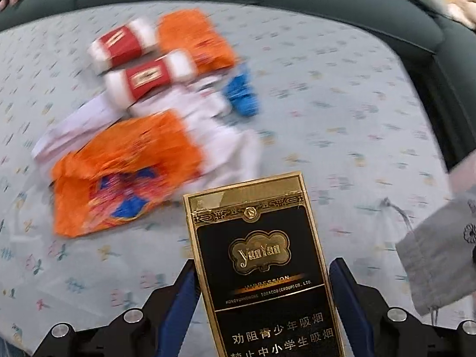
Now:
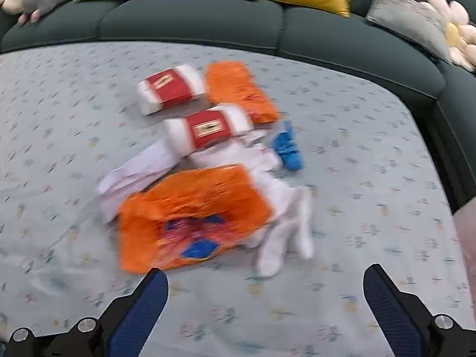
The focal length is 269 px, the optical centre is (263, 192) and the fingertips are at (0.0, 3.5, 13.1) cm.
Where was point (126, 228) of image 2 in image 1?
[59, 190]
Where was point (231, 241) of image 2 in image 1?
[159, 196]
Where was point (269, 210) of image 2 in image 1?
[203, 160]
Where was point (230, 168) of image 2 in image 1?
[159, 114]
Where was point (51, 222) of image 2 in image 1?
[4, 192]
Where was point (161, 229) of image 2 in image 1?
[94, 188]
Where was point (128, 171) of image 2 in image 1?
[63, 130]
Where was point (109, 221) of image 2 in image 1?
[50, 185]
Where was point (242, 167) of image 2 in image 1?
[174, 112]
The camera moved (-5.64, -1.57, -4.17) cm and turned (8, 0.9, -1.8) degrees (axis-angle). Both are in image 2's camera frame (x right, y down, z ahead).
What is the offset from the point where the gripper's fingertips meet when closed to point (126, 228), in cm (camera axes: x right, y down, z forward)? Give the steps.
Same point in image 1: (59, 190)
Lens distortion: too large to triangulate
Estimated depth: about 22.7 cm
Right of the camera: about -12.9 cm
Down from the camera: about 3.4 cm
Offset = (right, down, depth) - fingertips = (-12.9, 3.4, 22.7) - (0.0, 3.5, 13.1) = (-12.9, -0.1, 9.6) cm
Between the fingers? no
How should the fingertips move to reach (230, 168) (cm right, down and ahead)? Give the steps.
Same point in image 1: (159, 114)
Lens distortion: too large to triangulate
Estimated depth: about 25.1 cm
Right of the camera = (x - centre x) * depth / focal length = (230 - 263) * 25.1 / 269 = -3.1 cm
Down from the camera = (y - centre y) * depth / focal length = (168 - 192) * 25.1 / 269 = -2.2 cm
Offset = (right, down, depth) - fingertips = (-3.1, -2.2, 25.1) - (0.0, 3.5, 13.1) = (-3.1, -5.7, 12.0) cm
Between the fingers? no
